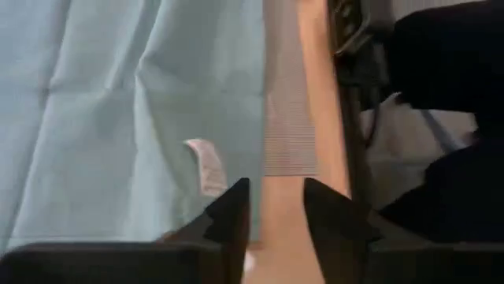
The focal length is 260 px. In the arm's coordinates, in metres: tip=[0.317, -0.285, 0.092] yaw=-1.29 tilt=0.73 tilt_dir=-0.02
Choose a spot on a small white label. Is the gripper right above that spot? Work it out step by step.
Small white label: pixel (213, 180)
Where the gripper would land: (239, 208)
Offset right in the image ~ -0.020 m
Offset up in the image ~ 0.019 m
Image right, in the arm's axes = (cos(yaw), sin(yaw)) = (cos(-1.29), sin(-1.29)) = (0.277, -0.961)
Image up, in the arm's axes = (-sin(yaw), cos(yaw)) = (0.961, 0.277)
Move = offset right * image right + offset up * image up = -0.020 * (0.277, -0.961) + 0.019 * (0.961, 0.277) = (0.013, 0.024) m
Goal = tip + move = (0.317, -0.285) + (0.013, 0.024) = (0.330, -0.261) m
Distance to move = sqrt(0.013**2 + 0.024**2) = 0.027 m
Lined up (within 0.02 m)? 0.027 >= 0.02, so no
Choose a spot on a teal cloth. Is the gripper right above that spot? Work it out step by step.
Teal cloth: pixel (131, 74)
Where the gripper would land: (239, 208)
Offset right in the image ~ -0.088 m
Offset up in the image ~ 0.099 m
Image right, in the arm's axes = (cos(yaw), sin(yaw)) = (cos(-1.29), sin(-1.29)) = (0.277, -0.961)
Image up, in the arm's axes = (-sin(yaw), cos(yaw)) = (0.961, 0.277)
Move = offset right * image right + offset up * image up = -0.088 * (0.277, -0.961) + 0.099 * (0.961, 0.277) = (0.071, 0.112) m
Goal = tip + move = (0.317, -0.285) + (0.071, 0.112) = (0.388, -0.173) m
Distance to move = sqrt(0.071**2 + 0.112**2) = 0.133 m
Lined up (within 0.02 m)? 0.133 >= 0.02, so no
